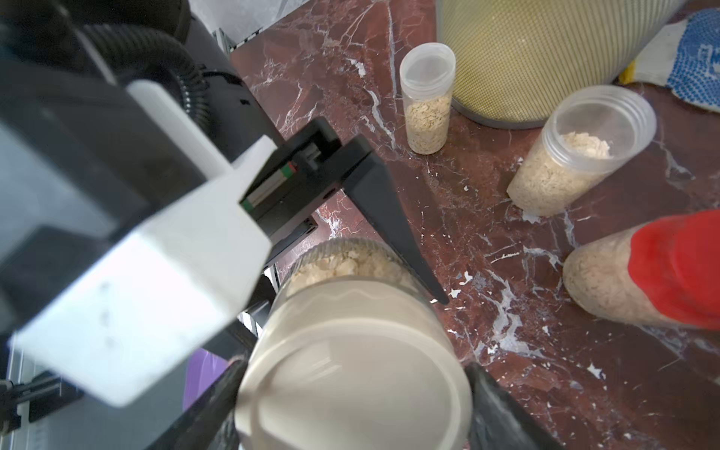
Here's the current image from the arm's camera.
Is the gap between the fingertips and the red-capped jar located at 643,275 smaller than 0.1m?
no

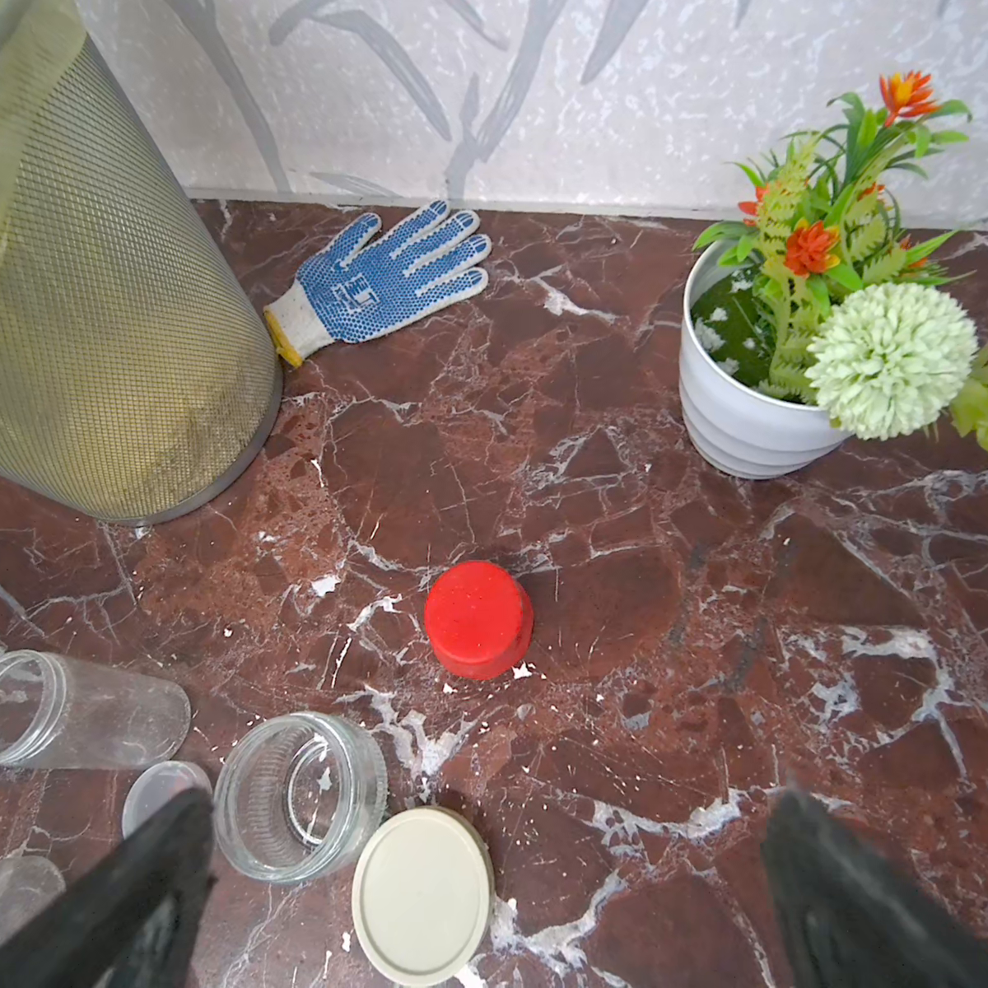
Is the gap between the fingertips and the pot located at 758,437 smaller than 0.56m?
yes

